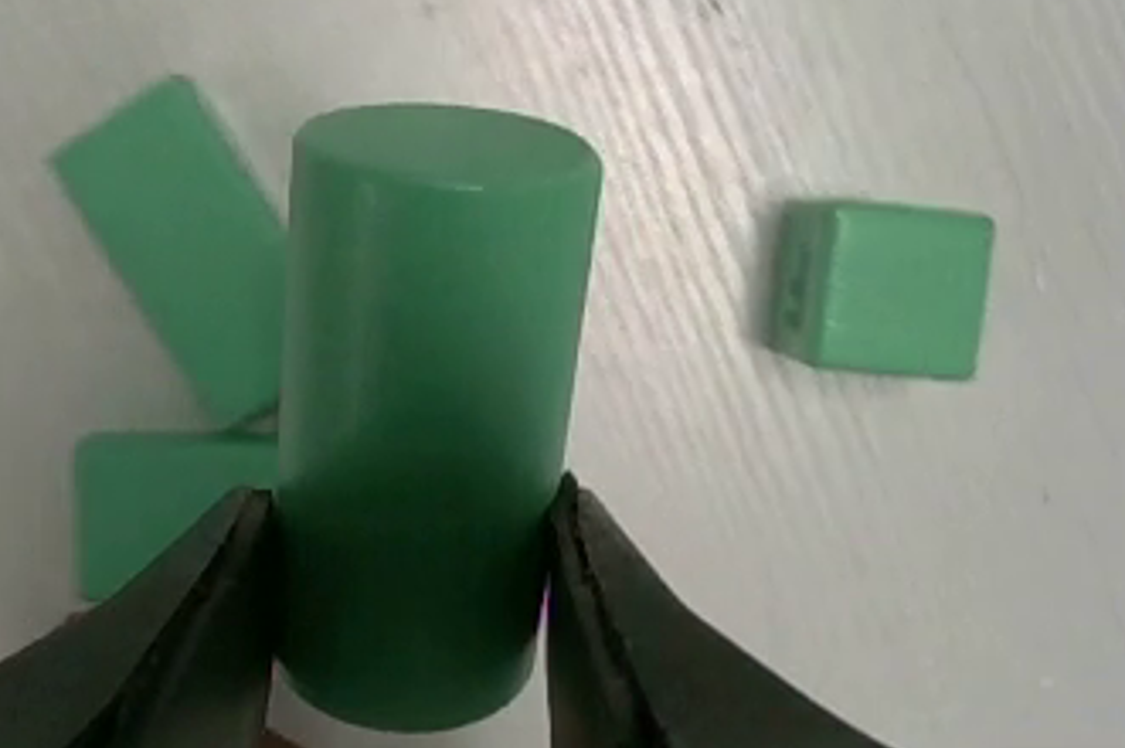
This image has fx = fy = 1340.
> Of the statements the green rectangular block at pixel x=154, y=181 is nearer or the green cylinder at pixel x=443, y=219 is nearer, regarding closeness to the lens, which one holds?
the green cylinder is nearer
> If this image were projected onto a thin translucent screen, which side of the green rectangular block at pixel x=154, y=181 would the green cube at pixel x=881, y=283 seem to be on, right or left, to someone standing beside the projector?
right
> To stretch a string straight from the camera to one object, which needs the longer string, the green cylinder at pixel x=443, y=219 or the green cube at pixel x=881, y=283?
the green cube
> To correct an aim that landed on the green cylinder at pixel x=443, y=219 when the green cube at pixel x=881, y=283 was the target, which way in the image should it move, left or right?
right
> Spin the picture a full turn in its own plane. Which side of the green rectangular block at pixel x=154, y=181 is the green cylinder at pixel x=443, y=219 on then, left or right?
right
